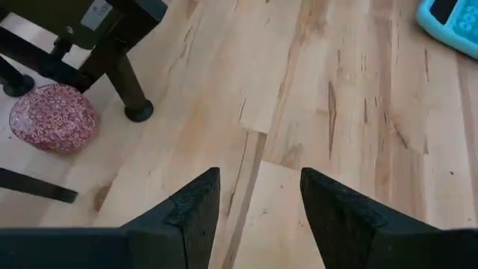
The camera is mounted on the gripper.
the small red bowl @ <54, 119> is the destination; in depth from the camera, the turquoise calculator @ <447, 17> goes closer
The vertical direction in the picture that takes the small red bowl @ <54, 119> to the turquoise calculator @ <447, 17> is up.
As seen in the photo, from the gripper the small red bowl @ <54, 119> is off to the left.
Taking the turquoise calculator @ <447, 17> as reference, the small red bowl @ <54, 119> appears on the left side in the photo.
